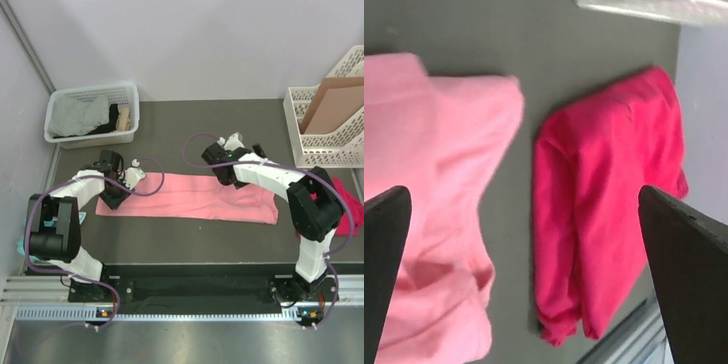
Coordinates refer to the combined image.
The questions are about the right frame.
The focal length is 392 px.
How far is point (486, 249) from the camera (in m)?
0.272
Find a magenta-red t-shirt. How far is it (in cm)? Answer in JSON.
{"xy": [608, 198], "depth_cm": 30.0}
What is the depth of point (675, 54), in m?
0.442
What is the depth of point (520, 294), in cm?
31.5
